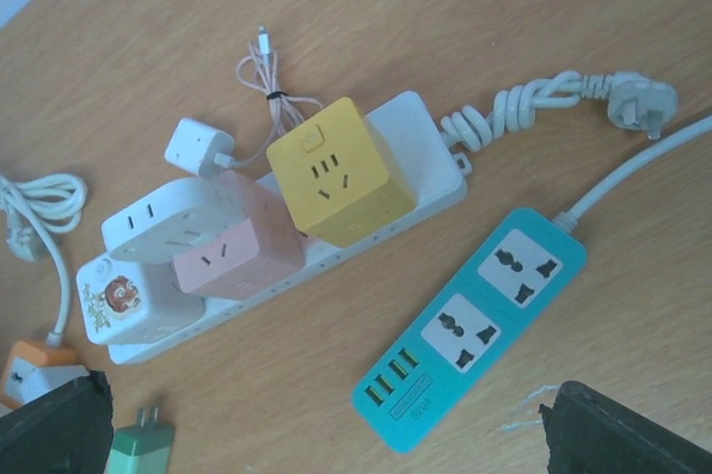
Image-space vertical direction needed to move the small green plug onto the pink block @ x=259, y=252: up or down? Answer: Up.
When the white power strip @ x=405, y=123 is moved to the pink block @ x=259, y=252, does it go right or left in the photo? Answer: Left.
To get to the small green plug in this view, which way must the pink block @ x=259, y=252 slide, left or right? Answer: Left.
